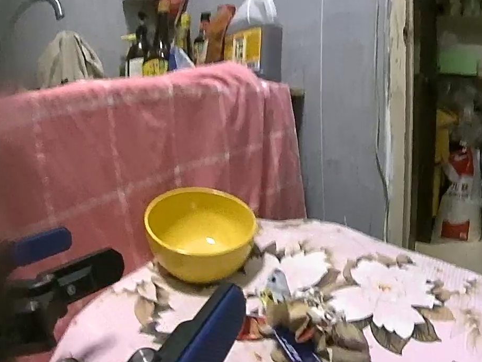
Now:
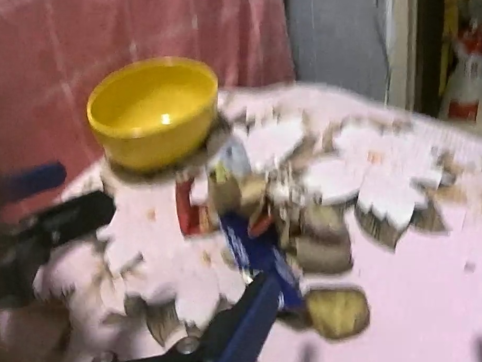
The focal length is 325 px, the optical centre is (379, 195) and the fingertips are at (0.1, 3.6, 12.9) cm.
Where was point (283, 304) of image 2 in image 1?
out of view
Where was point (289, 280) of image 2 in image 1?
out of view
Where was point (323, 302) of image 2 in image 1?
out of view
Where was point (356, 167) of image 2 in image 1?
[370, 294]
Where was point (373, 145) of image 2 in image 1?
[382, 276]
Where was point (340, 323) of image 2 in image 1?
out of view
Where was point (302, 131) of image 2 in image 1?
[326, 266]
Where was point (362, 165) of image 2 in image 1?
[374, 292]
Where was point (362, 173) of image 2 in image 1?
[375, 298]
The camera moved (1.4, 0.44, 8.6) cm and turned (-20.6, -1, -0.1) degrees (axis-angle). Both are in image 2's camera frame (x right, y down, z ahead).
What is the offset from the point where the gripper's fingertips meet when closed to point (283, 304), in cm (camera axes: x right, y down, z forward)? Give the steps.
In image 1: out of view, so can't triangulate
Depth ≈ 14.7 cm
Right of the camera ≈ -4.7 cm
Down from the camera ≈ 5.3 cm
From the fingertips = (right, down, depth) - fingertips = (-4.7, 5.3, 14.7) - (0.1, 3.6, 12.9) = (-4.8, 1.7, 1.8) cm
Is that point where the fingertips would close? no
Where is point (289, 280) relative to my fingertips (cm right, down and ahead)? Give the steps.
In image 1: out of view, so can't triangulate
Depth ≈ 16.6 cm
Right of the camera ≈ -4.8 cm
Down from the camera ≈ 4.6 cm
From the fingertips = (right, down, depth) - fingertips = (-4.8, 4.6, 16.6) - (0.1, 3.6, 12.9) = (-4.9, 1.0, 3.7) cm
Is that point where the fingertips would close? no
